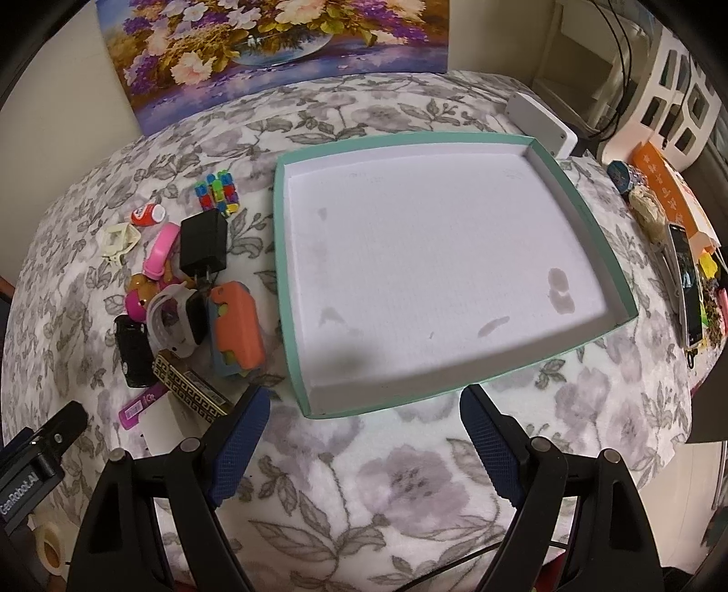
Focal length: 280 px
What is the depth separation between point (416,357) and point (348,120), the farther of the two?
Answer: By about 9.8 centimetres.
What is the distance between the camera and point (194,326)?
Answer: Roughly 17.5 centimetres.
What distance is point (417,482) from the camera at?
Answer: It's about 15.8 centimetres away.
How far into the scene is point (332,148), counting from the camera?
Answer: Estimated at 23.0 centimetres.
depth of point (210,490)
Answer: Around 5.6 centimetres.
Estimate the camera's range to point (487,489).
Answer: 15.1 centimetres, roughly.
